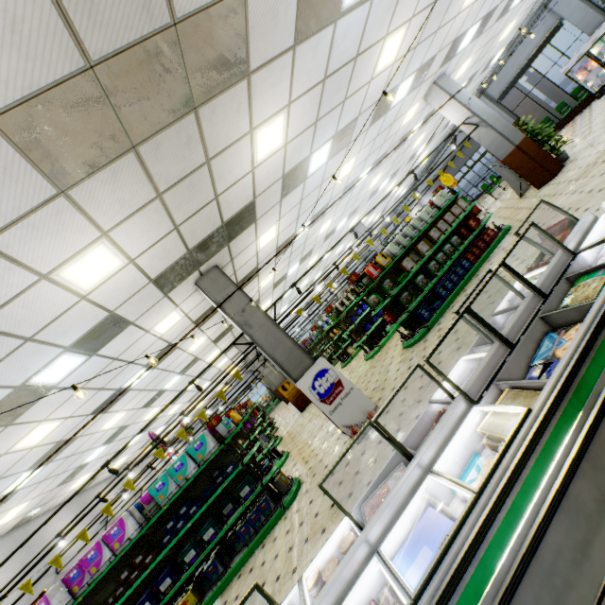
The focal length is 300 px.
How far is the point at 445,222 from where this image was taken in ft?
29.4

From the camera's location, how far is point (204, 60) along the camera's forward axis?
3.33 m

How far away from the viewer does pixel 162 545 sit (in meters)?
5.92

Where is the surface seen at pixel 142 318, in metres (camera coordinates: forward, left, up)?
(6.47, 3.43, -0.33)

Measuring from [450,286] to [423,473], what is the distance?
23.6 feet

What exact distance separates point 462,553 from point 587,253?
2.84m

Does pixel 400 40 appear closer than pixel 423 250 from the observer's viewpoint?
Yes

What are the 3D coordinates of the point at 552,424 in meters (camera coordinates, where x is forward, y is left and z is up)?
(1.77, -1.46, -0.71)

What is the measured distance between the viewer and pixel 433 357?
20.4 feet

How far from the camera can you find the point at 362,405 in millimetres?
6219

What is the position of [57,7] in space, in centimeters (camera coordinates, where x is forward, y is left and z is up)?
(218, 177, 213)

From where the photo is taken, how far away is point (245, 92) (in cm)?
412

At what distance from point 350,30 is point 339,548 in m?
6.81

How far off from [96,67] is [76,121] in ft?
1.67

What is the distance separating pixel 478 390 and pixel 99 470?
7.07 metres

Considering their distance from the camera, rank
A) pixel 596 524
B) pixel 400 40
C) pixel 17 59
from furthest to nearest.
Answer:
pixel 400 40, pixel 17 59, pixel 596 524

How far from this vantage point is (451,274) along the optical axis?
8.50 meters

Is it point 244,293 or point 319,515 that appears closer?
point 319,515

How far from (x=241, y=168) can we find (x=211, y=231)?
4.61 feet

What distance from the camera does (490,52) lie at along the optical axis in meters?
13.2

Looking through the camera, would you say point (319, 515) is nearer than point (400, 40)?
Yes

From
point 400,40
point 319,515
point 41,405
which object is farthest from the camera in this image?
point 400,40

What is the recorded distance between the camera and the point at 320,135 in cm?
671
